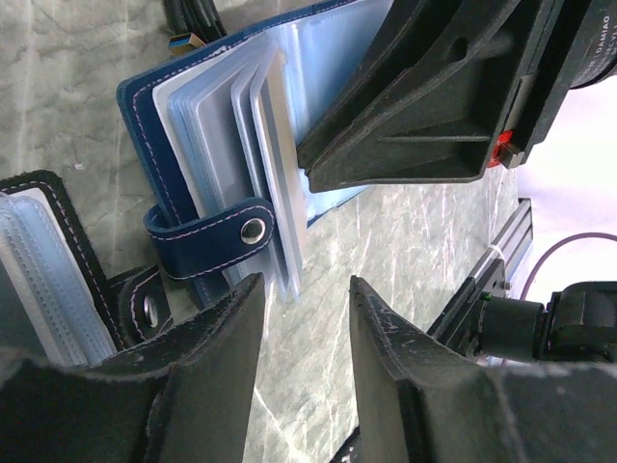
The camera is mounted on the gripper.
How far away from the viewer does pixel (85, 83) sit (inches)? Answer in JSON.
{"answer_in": 5.4}
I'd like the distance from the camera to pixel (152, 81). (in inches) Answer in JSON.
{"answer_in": 4.7}
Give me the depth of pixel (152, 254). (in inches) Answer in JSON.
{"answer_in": 6.2}
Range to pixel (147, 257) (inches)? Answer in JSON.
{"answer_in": 6.2}
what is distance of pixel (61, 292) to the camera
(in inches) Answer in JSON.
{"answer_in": 4.9}
